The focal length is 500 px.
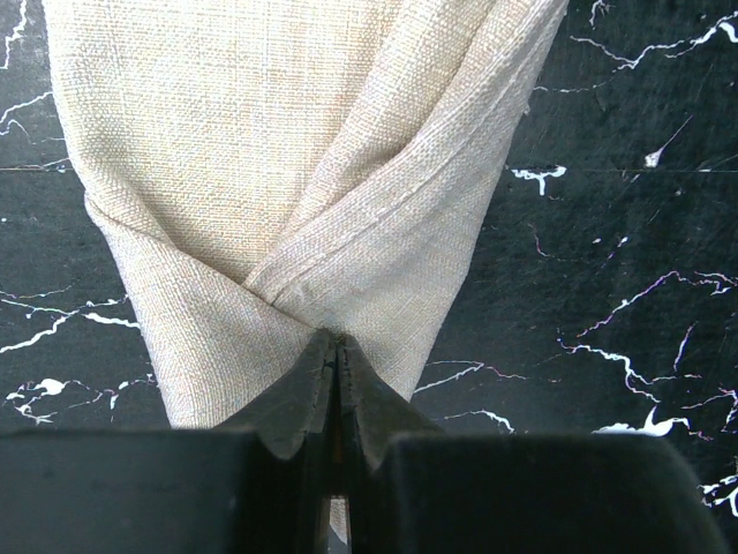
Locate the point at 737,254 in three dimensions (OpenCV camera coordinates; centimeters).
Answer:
(11.9, -0.7, 16.5)

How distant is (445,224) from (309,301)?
0.04 metres

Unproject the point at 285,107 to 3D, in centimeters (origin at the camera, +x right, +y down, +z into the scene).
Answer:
(-2.2, -4.3, 12.7)

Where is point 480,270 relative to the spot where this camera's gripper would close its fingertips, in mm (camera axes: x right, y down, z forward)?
(44, -21, 7)

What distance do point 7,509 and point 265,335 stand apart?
4.27 inches

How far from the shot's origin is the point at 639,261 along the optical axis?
0.531 ft

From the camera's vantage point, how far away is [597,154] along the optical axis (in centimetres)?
14.9

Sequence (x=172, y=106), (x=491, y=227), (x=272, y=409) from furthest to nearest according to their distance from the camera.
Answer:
(x=491, y=227), (x=172, y=106), (x=272, y=409)

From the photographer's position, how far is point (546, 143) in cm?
14.6

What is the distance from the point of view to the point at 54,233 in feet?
0.45

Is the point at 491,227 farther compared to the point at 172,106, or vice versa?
the point at 491,227

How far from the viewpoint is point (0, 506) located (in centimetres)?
2.9

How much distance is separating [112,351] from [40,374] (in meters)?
0.03

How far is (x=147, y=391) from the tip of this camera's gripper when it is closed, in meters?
0.06

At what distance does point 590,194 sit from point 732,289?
0.06 m

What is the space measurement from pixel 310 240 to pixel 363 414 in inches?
2.14

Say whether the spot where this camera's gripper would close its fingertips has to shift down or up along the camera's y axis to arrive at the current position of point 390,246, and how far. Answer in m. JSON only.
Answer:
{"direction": "up", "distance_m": 0.027}

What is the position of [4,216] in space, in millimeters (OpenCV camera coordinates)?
(-102, -17, 133)

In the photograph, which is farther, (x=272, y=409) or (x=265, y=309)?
(x=265, y=309)

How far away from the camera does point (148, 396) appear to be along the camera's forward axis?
15.7cm

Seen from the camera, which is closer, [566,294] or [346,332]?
[346,332]

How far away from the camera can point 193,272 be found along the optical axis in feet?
0.43

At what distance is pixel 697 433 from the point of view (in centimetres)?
18.8

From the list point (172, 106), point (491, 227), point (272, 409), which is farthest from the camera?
point (491, 227)

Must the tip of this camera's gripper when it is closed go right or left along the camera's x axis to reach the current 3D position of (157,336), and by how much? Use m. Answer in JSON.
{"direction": "left", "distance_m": 0.047}

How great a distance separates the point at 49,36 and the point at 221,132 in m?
0.04

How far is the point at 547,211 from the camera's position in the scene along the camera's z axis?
15.3 centimetres
